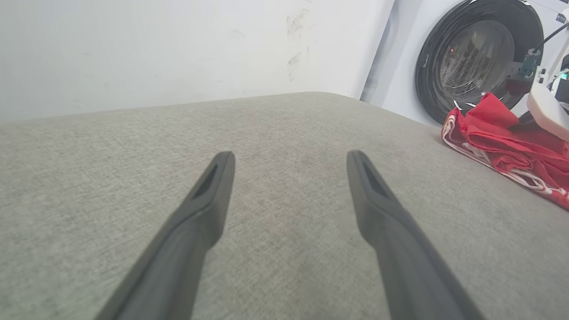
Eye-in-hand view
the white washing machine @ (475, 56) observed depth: 0.795 m.
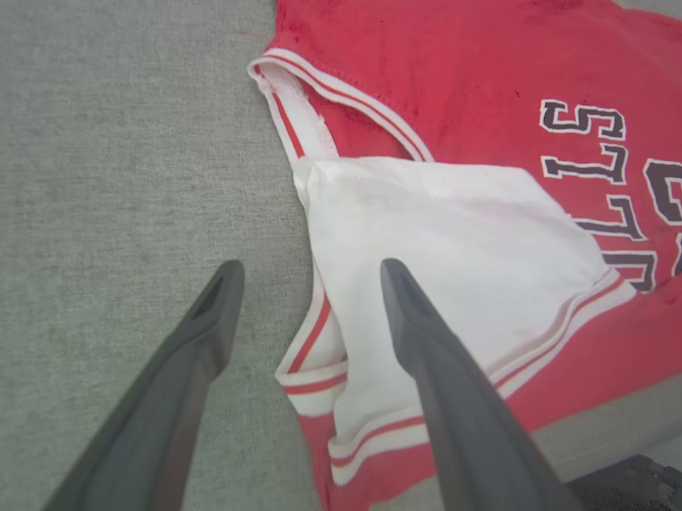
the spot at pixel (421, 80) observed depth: 0.186 m.
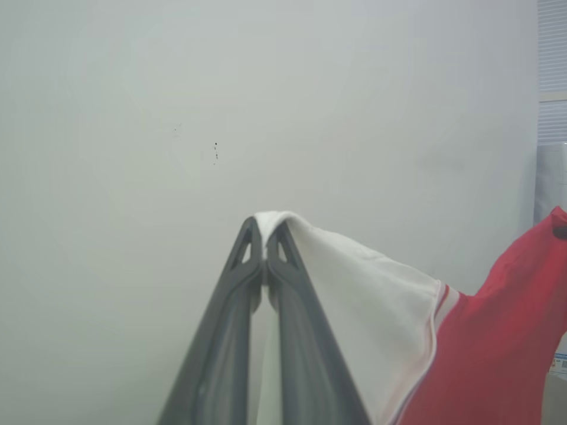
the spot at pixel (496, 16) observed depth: 0.815 m.
